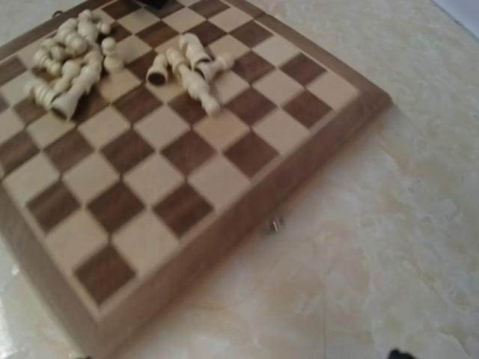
farther target (the pawn at (157, 75), the square wooden chessboard): pawn
direct distance the pawn at (157, 75)–the square wooden chessboard at (125, 198) (centimeters): 12
